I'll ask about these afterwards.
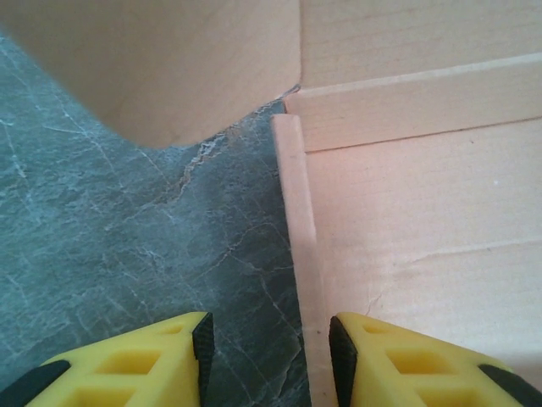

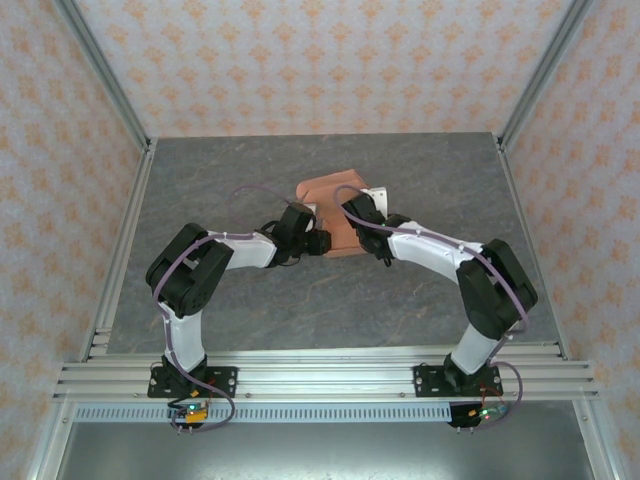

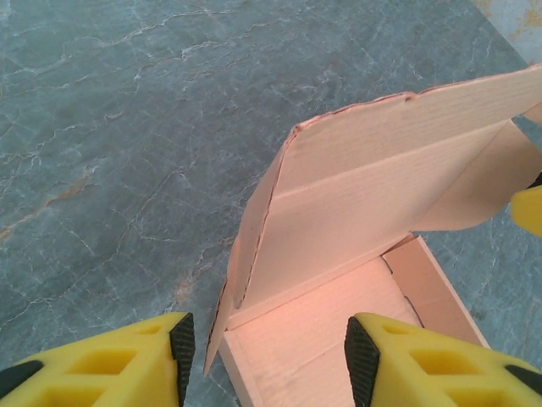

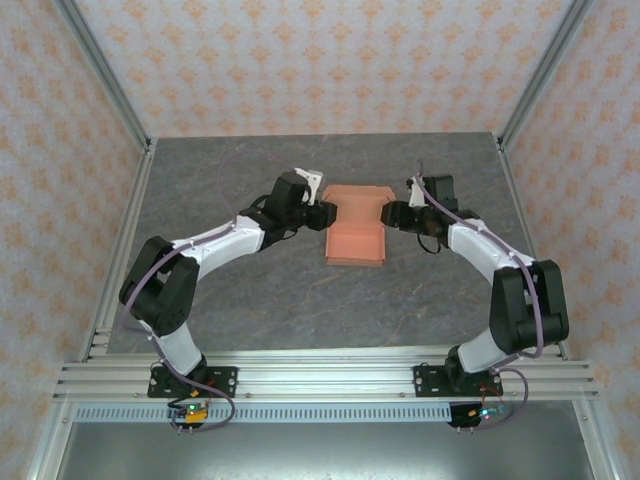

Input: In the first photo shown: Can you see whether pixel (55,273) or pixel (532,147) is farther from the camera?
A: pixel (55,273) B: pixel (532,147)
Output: B: pixel (532,147)
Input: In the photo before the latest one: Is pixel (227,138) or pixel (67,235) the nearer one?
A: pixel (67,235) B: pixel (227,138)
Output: A: pixel (67,235)
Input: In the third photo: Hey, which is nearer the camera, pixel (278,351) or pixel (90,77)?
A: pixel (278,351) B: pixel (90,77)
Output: A: pixel (278,351)
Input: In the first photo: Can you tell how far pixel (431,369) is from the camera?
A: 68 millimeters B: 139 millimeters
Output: A: 68 millimeters
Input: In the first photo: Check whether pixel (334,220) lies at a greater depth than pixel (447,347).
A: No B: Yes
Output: B: Yes
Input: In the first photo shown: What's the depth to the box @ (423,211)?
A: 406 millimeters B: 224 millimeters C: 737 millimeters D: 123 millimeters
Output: D: 123 millimeters
